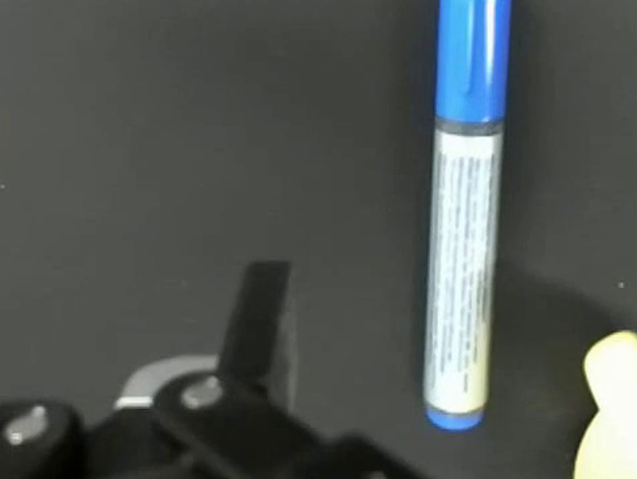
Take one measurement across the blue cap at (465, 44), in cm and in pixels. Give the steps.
Physical size ~ 1.7 cm
Edges: (438, 43), (507, 47)
Size in pixels = sqrt((507 - 438)**2 + (47 - 43)**2) = 69 px
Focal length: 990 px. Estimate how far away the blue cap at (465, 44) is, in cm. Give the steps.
Depth = focal length * physical size / size in pixels = 990 * 1.7 / 69 = 24.4 cm
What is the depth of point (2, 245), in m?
0.280
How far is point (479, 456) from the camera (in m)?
0.308
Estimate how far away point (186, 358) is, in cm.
28.1
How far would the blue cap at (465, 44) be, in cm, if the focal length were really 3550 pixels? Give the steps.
Depth = focal length * physical size / size in pixels = 3550 * 1.7 / 69 = 87.5 cm
